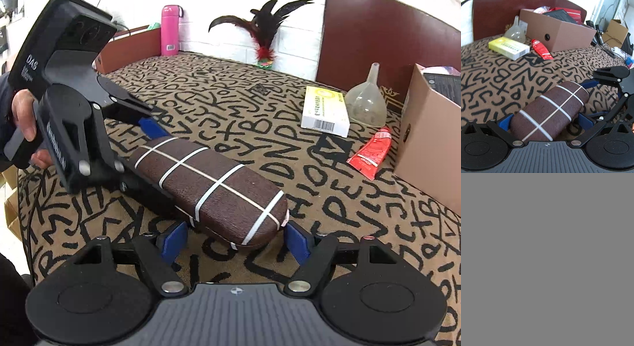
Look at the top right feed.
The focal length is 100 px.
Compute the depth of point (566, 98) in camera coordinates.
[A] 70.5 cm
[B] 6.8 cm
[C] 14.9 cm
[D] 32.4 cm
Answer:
[C] 14.9 cm
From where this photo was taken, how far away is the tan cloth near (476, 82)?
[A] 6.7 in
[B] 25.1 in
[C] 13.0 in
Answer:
[A] 6.7 in
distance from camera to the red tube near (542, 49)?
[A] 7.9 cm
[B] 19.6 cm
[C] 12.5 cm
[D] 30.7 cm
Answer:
[D] 30.7 cm
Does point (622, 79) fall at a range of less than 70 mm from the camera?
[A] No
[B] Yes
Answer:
[A] No
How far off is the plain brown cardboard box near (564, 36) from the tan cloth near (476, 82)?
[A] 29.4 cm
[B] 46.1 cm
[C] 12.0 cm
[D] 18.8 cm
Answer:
[A] 29.4 cm
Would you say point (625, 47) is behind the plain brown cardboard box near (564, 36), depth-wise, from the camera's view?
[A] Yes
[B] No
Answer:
[A] Yes
